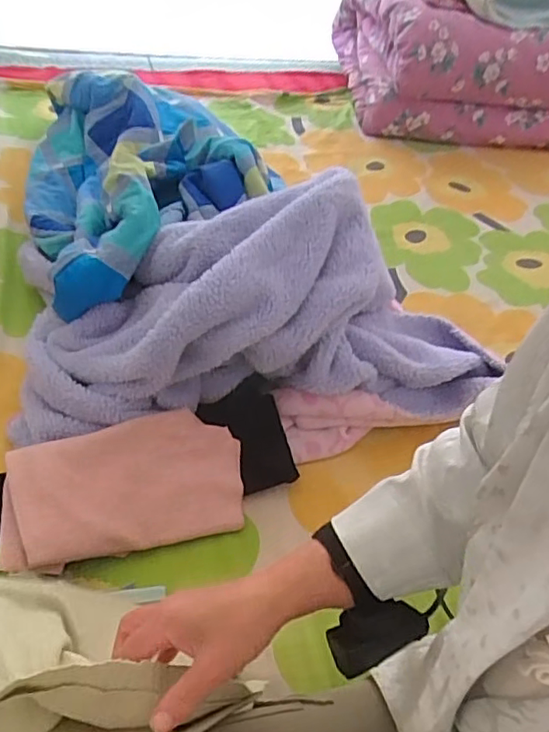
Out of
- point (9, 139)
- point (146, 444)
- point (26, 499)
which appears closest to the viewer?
point (26, 499)

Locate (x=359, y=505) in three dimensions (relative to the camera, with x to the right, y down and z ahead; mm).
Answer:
(61, 102, 423)

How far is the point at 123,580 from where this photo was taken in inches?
23.69

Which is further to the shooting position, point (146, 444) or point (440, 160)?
point (440, 160)

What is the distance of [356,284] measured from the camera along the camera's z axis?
723 millimetres

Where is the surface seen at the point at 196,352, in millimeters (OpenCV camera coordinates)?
(-89, -14, 666)

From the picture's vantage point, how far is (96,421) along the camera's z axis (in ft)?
2.196

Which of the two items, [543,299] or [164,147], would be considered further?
[543,299]

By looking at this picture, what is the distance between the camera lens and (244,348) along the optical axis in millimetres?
667

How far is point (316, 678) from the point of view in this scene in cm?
58.4

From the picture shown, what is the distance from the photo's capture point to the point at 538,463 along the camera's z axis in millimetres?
266

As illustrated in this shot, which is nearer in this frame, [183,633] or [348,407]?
[183,633]

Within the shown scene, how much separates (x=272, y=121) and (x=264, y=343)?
0.966 meters

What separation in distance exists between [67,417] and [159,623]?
35.3 centimetres

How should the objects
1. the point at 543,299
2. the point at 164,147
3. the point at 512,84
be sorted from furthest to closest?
the point at 512,84 > the point at 543,299 > the point at 164,147

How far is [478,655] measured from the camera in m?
0.276

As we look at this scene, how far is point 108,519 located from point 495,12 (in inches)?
54.41

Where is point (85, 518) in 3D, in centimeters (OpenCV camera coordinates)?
(-19.7, 15.9, 59.0)

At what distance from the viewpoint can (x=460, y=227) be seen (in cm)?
125.2

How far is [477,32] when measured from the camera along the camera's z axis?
1351mm

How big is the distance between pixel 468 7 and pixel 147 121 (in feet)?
2.704

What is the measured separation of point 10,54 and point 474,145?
118.9cm

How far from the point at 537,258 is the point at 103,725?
1.123 meters
